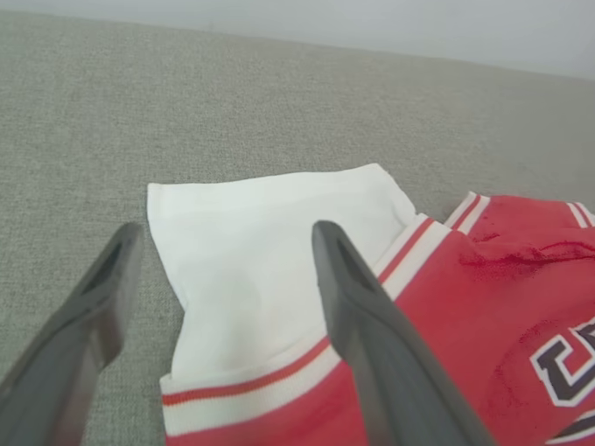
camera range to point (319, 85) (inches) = 12.6
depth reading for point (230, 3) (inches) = 18.8
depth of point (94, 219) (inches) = 7.3
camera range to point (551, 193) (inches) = 12.2
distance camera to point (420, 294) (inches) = 8.2
